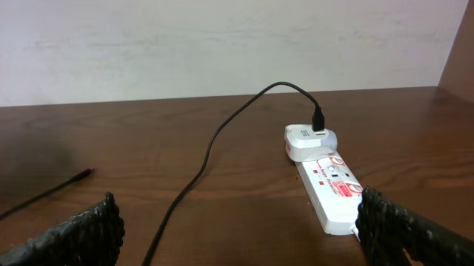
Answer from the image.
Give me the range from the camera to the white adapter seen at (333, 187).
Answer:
Depth: 29.6 centimetres.
